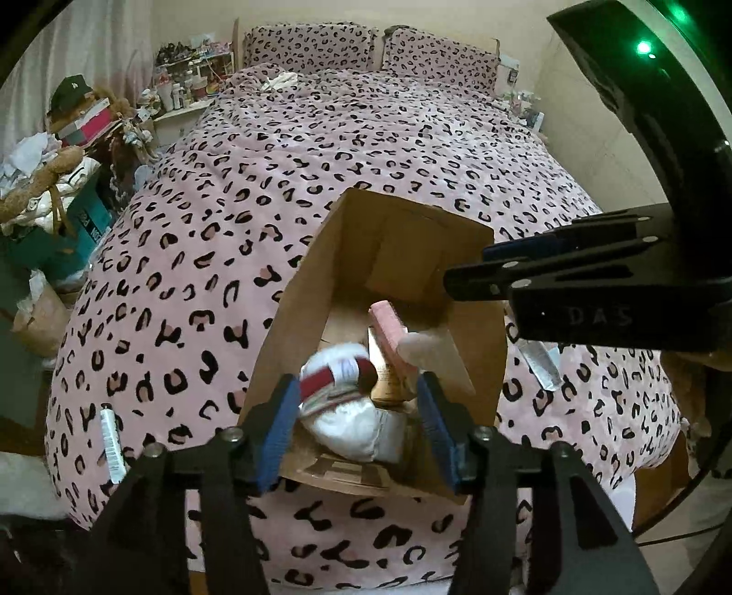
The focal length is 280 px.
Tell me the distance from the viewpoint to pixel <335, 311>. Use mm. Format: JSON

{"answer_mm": 362}

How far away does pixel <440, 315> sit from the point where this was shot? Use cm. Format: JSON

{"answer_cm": 34}

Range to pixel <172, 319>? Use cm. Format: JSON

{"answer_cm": 33}

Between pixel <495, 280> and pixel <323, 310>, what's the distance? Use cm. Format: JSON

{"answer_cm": 22}

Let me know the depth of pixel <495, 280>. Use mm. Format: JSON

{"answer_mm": 134}

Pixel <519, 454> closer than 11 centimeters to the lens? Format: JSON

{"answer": true}

